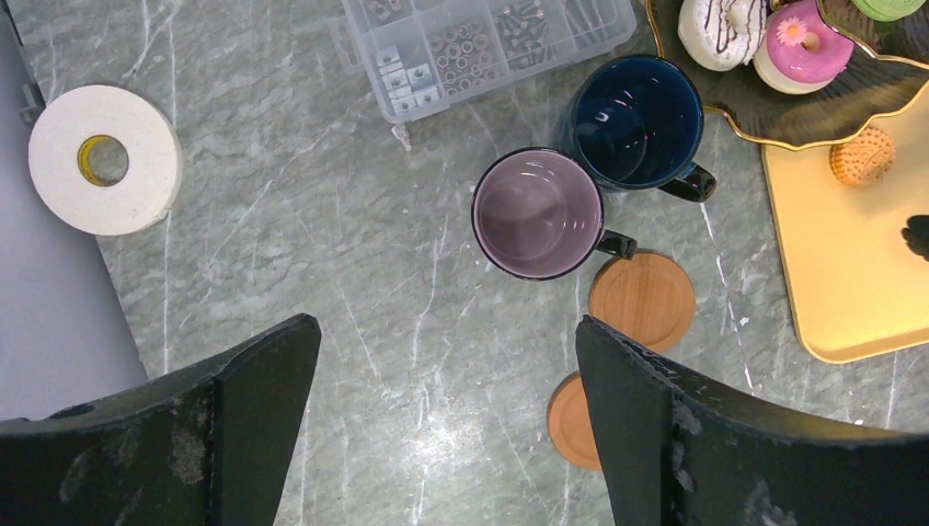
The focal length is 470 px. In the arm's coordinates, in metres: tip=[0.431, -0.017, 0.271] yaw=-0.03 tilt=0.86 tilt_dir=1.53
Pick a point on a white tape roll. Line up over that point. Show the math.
White tape roll: pixel (142, 164)
Going straight down, the gripper lands at: (453, 276)
Error right in the picture: about -0.256 m
Error up in the picture: about 0.090 m
Picture right, in the arm's axes = (cos(yaw), sin(yaw)) = (cos(-0.03), sin(-0.03)) = (1.000, -0.030)
Picture up, in the arm's axes = (-sin(yaw), cos(yaw)) = (0.030, 1.000)
Move = error right * picture right + error up * picture up = -0.256 * (1.000, -0.030) + 0.090 * (0.030, 1.000) = (-0.253, 0.098) m
Goal = tip + move = (0.431, -0.017) + (-0.253, 0.098) = (0.178, 0.081) m
Distance to move = sqrt((-0.253)^2 + 0.098^2) = 0.271 m
Lined up already (within 0.02 m)? 0.271 >= 0.02, so no
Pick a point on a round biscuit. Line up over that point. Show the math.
Round biscuit: pixel (861, 157)
Going straight down, the gripper lands at: (453, 276)
Error right in the picture: about 0.336 m
Error up in the picture: about 0.103 m
Picture right, in the arm's axes = (cos(yaw), sin(yaw)) = (cos(-0.03), sin(-0.03)) = (1.000, -0.030)
Picture up, in the arm's axes = (-sin(yaw), cos(yaw)) = (0.030, 1.000)
Move = error right * picture right + error up * picture up = 0.336 * (1.000, -0.030) + 0.103 * (0.030, 1.000) = (0.339, 0.093) m
Goal = tip + move = (0.431, -0.017) + (0.339, 0.093) = (0.770, 0.076) m
Distance to move = sqrt(0.339^2 + 0.093^2) = 0.352 m
Lined up already (within 0.02 m)? 0.352 >= 0.02, so no
